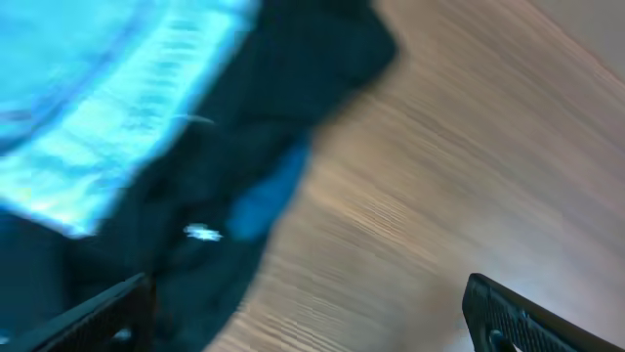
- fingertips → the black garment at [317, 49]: 9 inches
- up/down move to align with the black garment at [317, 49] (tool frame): up by 2 inches
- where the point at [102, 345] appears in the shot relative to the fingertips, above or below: below
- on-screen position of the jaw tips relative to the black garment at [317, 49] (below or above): below
